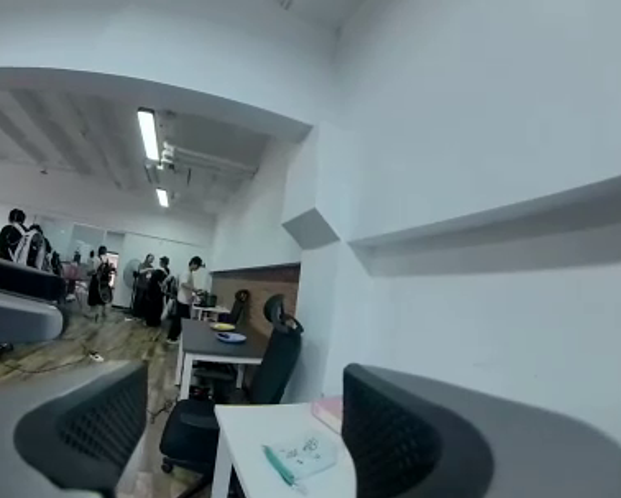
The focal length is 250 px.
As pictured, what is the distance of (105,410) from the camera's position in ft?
0.169

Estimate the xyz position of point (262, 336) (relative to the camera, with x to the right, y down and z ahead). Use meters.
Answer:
(-0.455, 0.865, 2.333)

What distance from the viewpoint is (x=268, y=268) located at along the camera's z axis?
8.135ft

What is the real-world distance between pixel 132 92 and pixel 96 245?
176.30 inches

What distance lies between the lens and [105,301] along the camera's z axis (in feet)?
12.563

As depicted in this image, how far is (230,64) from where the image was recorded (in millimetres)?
1161

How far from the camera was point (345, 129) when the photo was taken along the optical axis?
4.506 ft

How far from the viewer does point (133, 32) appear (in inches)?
35.04

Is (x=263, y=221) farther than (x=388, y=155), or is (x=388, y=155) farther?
(x=263, y=221)

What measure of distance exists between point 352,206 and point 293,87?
811 millimetres

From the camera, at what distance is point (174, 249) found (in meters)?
4.562

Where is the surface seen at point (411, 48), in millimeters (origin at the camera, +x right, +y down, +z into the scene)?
(507, -894, 951)

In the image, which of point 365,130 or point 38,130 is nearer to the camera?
point 365,130

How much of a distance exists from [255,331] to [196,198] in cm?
341.9

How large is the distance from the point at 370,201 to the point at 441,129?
1.382 ft

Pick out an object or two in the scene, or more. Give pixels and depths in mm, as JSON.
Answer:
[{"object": "pouch", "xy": [301, 459], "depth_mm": 529}]

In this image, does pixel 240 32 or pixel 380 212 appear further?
pixel 240 32

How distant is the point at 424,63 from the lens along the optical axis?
888mm
